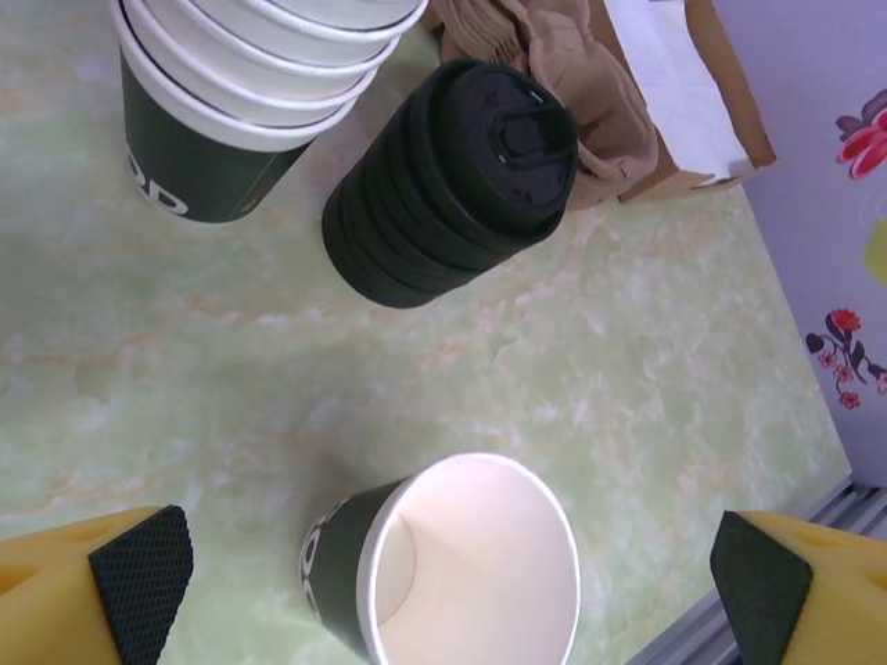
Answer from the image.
Operator: fingers -> the cup at (x=448, y=564): lateral, vertical, depth? [centimetres]
Robot: left by 0.1 centimeters / down by 15.6 centimeters / forward by 10.8 centimeters
Operator: By how much, and which way, is the lid at (x=513, y=137) off to the side of the gripper? [centimetres]
Robot: right by 2.5 centimeters
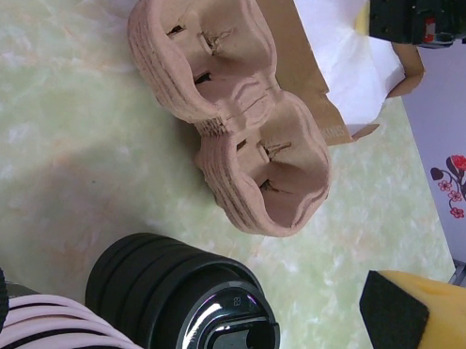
Operator: By how much, and which way, is the brown cardboard box at (x=301, y=78) off to the side of the gripper? [centimetres]
Robot: right by 11.8 centimeters
